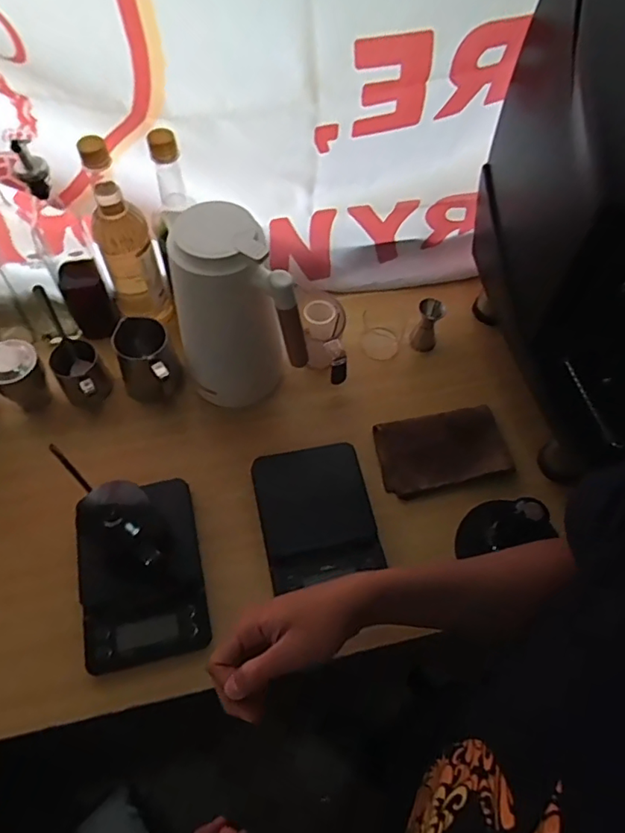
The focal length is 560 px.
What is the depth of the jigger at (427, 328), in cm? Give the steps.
Edge pixels: (434, 298), (419, 352)
True size ≈ 7.9 cm
Apparent size = √((434 − 419)² + (352 − 298)²) = 56 px
Depth = focal length × true size / apparent size = 560 × 7.9 / 56 = 79.0 cm
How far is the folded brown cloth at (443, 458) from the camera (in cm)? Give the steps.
Edge pixels: (379, 466), (504, 437)
True size ≈ 16.5 cm
Apparent size = √((504 − 379)² + (466 − 437)²) = 128 px
Depth = focal length × true size / apparent size = 560 × 16.5 / 128 = 72.2 cm
